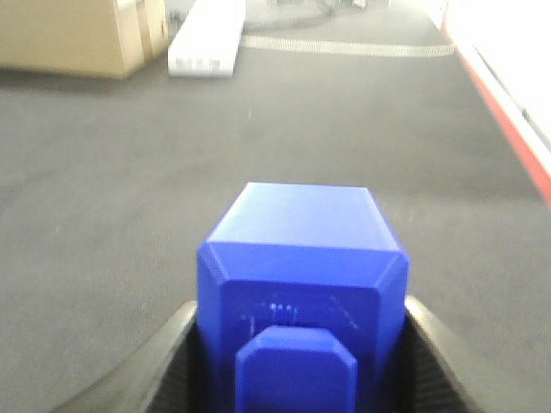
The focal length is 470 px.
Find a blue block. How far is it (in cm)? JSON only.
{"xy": [300, 255], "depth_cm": 10.8}
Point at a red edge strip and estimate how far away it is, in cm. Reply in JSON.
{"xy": [539, 167], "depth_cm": 73.1}
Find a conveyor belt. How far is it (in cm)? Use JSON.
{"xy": [103, 183], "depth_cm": 65.1}
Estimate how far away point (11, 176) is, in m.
0.661
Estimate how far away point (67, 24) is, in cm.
96.0
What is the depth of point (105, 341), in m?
0.423
